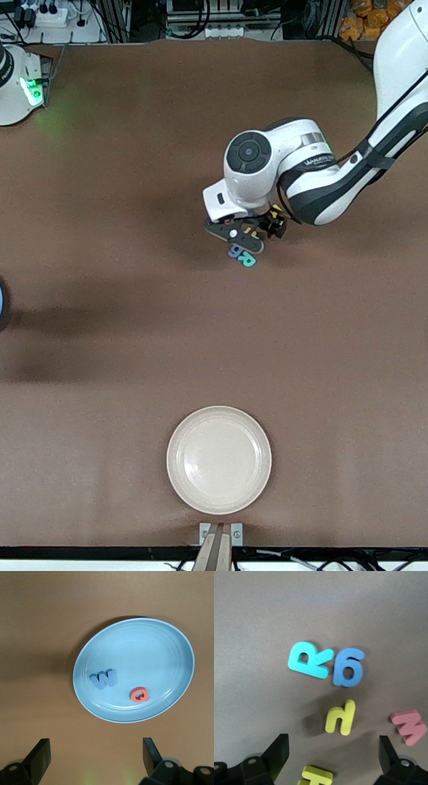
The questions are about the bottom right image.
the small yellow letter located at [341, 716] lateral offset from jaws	0.3 in right
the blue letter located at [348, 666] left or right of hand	right
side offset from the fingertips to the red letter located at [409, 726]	2.7 in right
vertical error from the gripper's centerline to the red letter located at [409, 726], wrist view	0.8 in up
